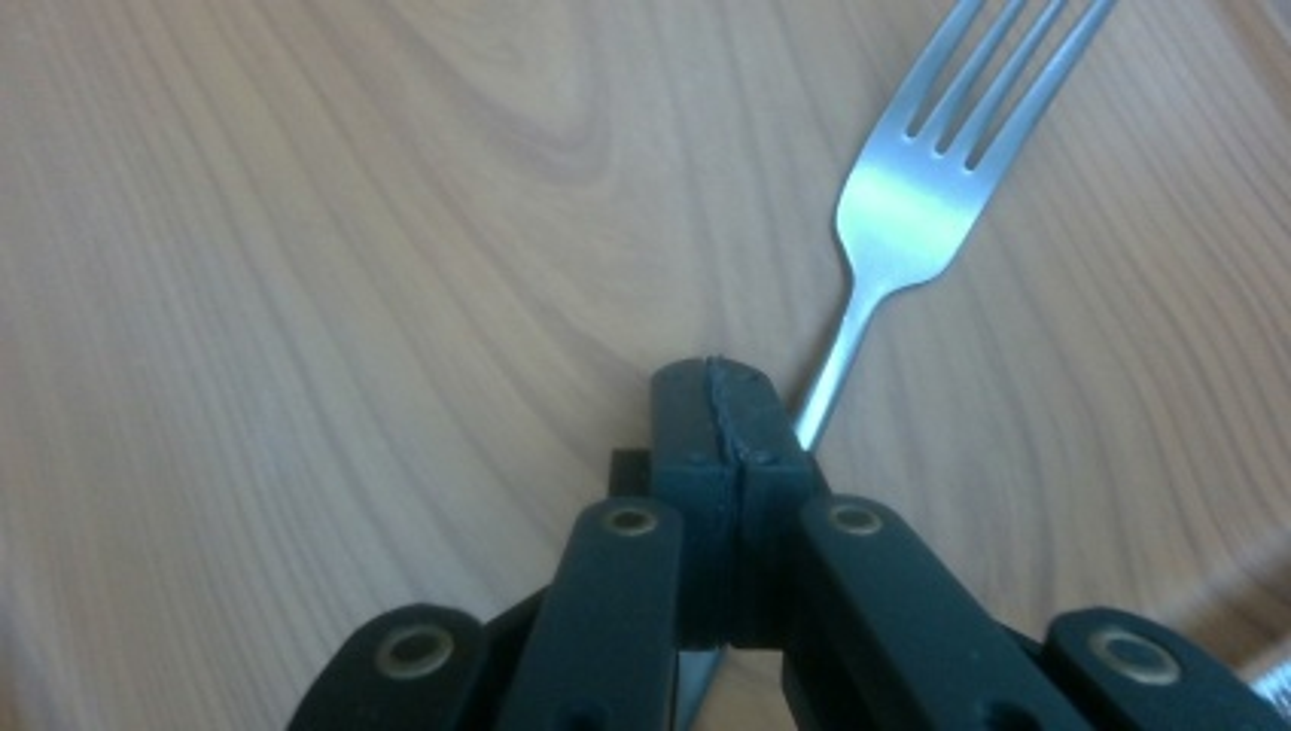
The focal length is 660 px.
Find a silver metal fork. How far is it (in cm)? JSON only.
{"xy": [930, 172], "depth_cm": 12.0}
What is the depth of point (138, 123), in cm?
11.2
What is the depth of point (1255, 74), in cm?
12.7
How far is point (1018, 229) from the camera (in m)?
0.12
